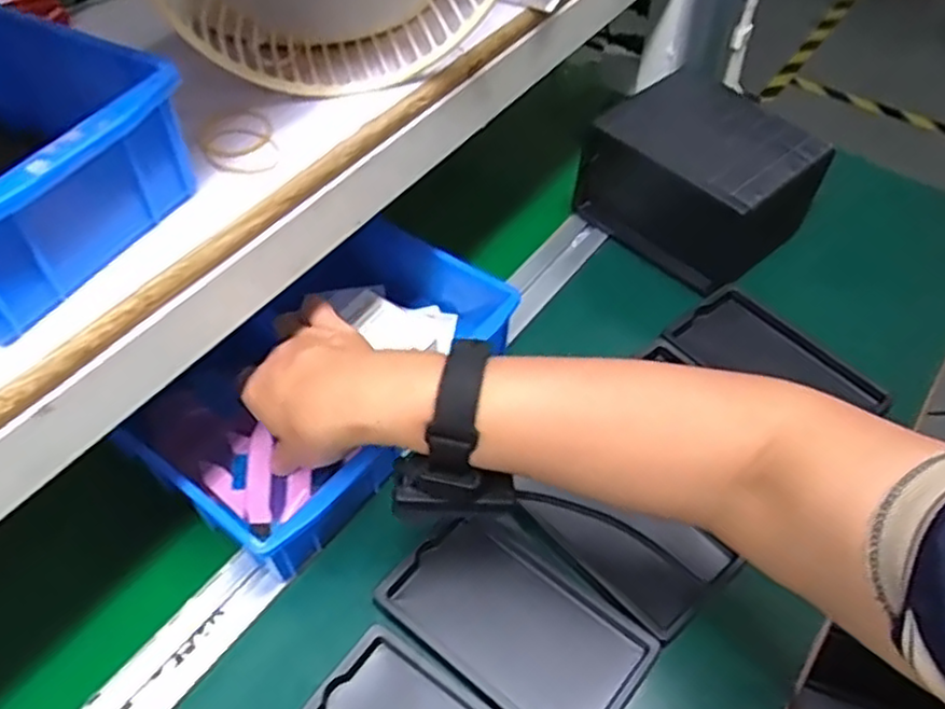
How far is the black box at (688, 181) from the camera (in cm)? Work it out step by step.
Edge pixels: (598, 118), (792, 235)
Real span ≈ 20.2 cm
Apparent span = √((792 - 598)² + (235 - 118)²) = 227 px
Focal length ≈ 750 px
Depth = focal length × real span / apparent span = 750 × 20.2 / 227 = 66.7 cm
